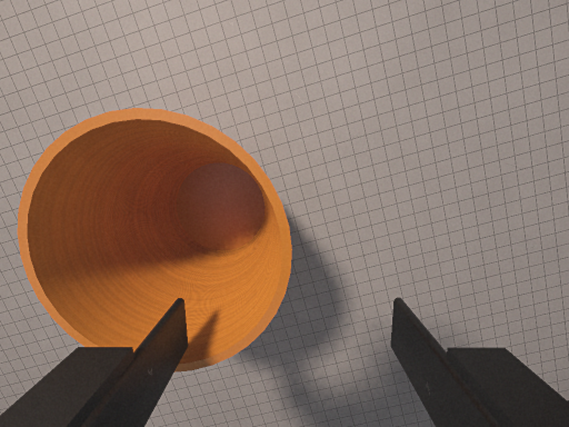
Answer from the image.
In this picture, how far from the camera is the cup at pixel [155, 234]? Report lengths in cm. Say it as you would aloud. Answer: fourteen centimetres
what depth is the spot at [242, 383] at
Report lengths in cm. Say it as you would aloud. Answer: nineteen centimetres
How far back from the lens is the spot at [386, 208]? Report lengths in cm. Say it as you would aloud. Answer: seventeen centimetres
